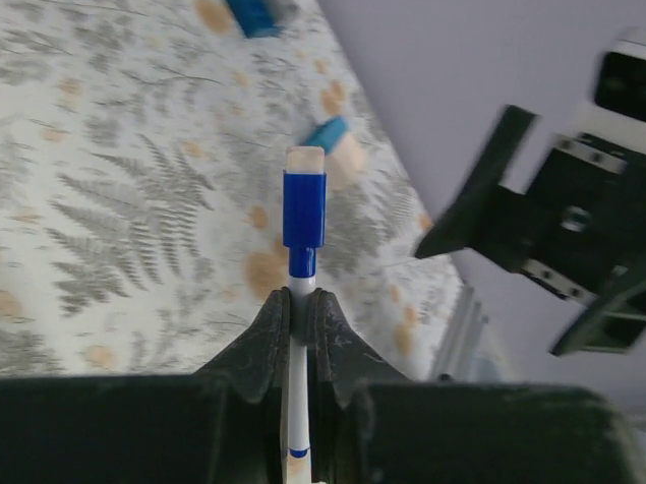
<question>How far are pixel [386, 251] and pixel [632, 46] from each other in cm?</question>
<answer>approximately 34cm</answer>
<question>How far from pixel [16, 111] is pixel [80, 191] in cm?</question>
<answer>approximately 6cm</answer>
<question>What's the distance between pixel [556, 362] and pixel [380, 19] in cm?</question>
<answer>approximately 61cm</answer>
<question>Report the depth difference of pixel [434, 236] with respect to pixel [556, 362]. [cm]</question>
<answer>approximately -47cm</answer>
